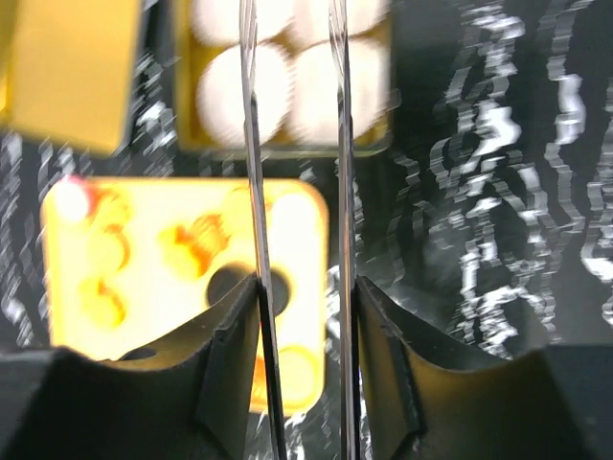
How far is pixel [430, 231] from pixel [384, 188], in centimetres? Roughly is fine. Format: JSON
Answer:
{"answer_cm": 5}
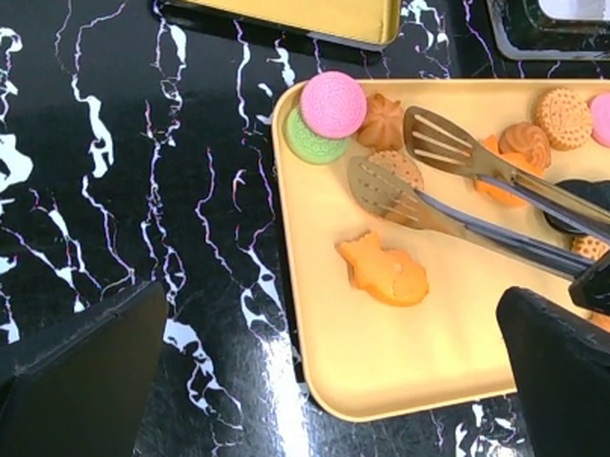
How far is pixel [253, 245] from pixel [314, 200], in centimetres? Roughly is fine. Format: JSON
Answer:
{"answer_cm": 5}
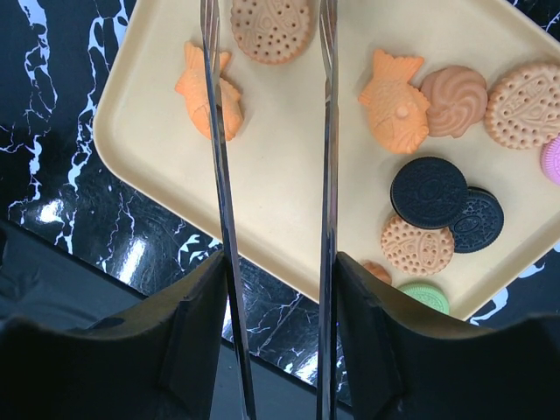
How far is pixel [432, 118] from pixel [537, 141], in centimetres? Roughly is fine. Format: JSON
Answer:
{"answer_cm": 6}
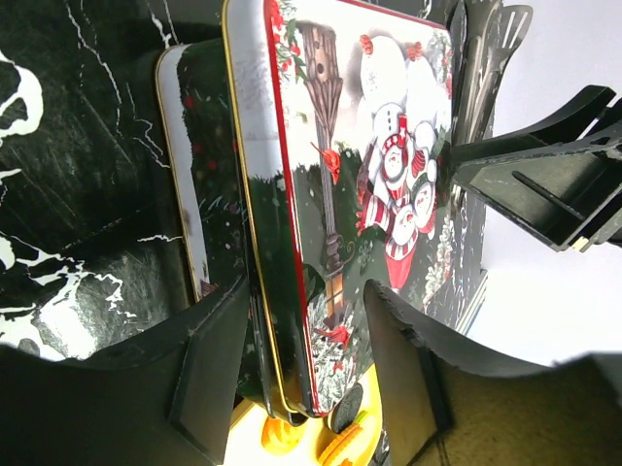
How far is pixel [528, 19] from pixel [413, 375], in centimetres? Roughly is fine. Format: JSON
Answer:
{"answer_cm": 51}
